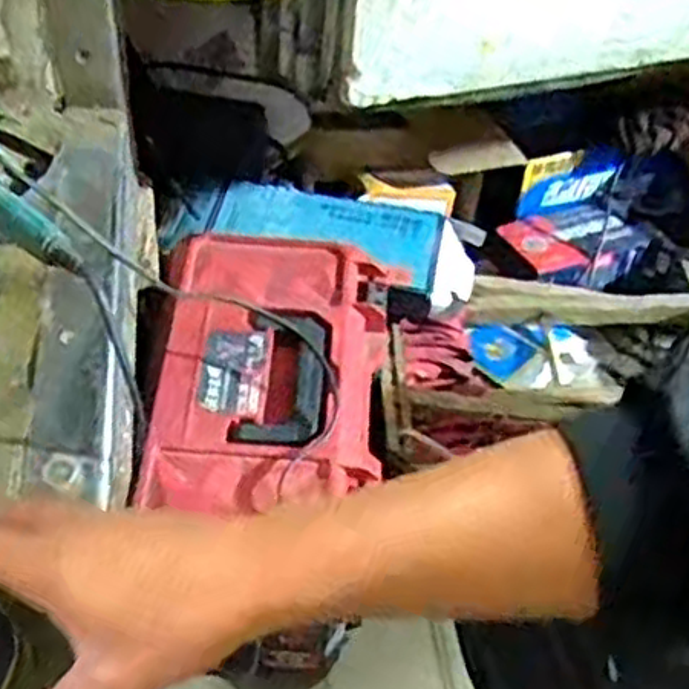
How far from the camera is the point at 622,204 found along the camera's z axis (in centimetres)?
119.4

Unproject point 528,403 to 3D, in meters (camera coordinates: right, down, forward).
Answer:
(0.178, 0.062, 0.914)

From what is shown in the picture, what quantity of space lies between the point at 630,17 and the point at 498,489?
1.794 feet

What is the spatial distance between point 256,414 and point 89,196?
192mm

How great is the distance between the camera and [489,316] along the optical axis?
3.393ft

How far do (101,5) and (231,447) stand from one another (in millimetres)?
311

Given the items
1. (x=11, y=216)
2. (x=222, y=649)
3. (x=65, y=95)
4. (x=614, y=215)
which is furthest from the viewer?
(x=614, y=215)

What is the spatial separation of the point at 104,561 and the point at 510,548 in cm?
15.1

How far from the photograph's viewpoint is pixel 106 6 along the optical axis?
2.186ft

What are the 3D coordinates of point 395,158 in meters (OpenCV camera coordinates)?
(0.056, -0.201, 1.107)

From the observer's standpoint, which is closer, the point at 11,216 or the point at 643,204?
the point at 11,216

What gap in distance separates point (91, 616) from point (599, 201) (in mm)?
982

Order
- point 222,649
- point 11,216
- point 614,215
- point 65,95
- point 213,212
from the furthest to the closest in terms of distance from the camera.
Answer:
point 614,215
point 213,212
point 65,95
point 11,216
point 222,649

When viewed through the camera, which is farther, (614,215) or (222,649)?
(614,215)

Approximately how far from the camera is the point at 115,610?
331 mm

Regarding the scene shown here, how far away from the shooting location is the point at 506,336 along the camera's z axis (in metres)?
1.033

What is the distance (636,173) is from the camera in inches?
45.93

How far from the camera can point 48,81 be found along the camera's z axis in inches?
27.42

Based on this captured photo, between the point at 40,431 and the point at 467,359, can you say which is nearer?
the point at 40,431

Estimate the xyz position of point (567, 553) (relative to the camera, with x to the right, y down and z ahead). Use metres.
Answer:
(0.081, 0.077, 0.334)

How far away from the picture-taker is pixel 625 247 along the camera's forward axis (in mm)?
1134

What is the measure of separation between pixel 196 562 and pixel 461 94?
51.6 centimetres

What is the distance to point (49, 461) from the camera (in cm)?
48.3
